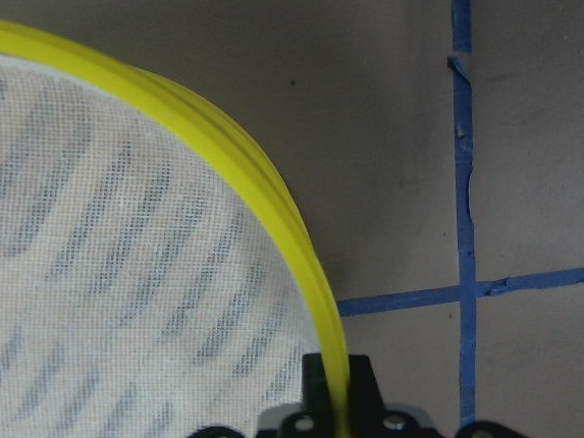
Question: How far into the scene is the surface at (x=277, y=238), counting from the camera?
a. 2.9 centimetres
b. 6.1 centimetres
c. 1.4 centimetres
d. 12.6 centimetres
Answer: d.

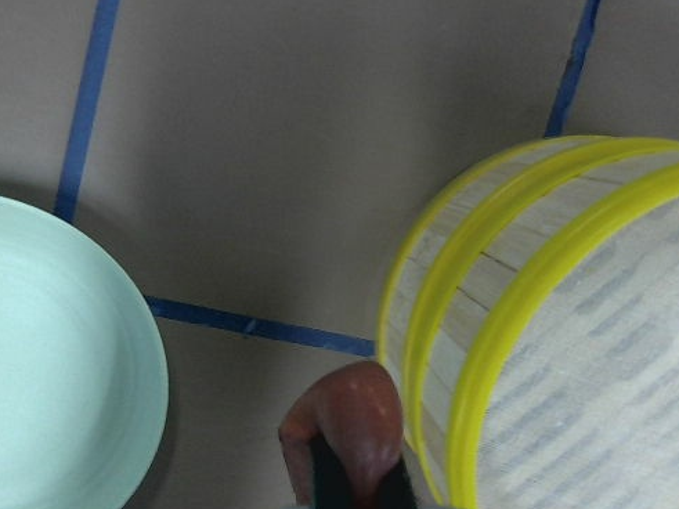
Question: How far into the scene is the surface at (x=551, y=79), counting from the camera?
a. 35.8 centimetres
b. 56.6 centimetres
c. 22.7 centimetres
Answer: a.

